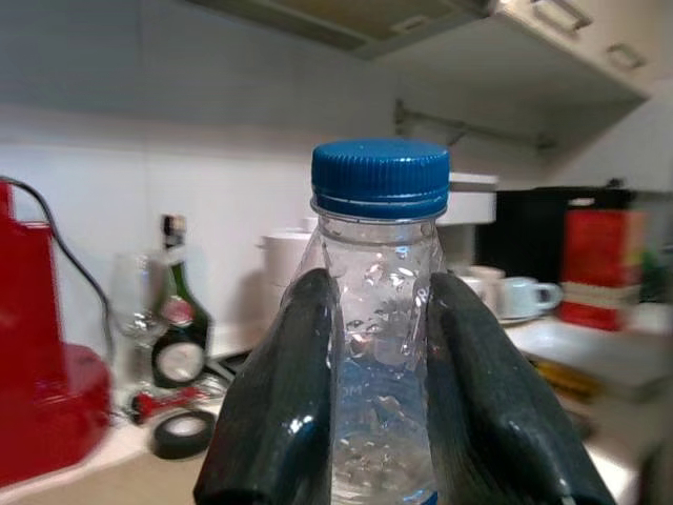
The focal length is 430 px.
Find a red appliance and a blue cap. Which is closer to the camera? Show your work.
Red appliance: pixel (42, 390), depth ≈ 40.7 cm
Blue cap: pixel (379, 177), depth ≈ 8.2 cm
Depths: 8.2 < 40.7
Closer to the camera: blue cap
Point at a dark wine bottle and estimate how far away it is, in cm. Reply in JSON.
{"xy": [177, 317], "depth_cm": 55.7}
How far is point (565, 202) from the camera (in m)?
0.99
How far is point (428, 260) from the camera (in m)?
0.09
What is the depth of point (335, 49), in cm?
84.1
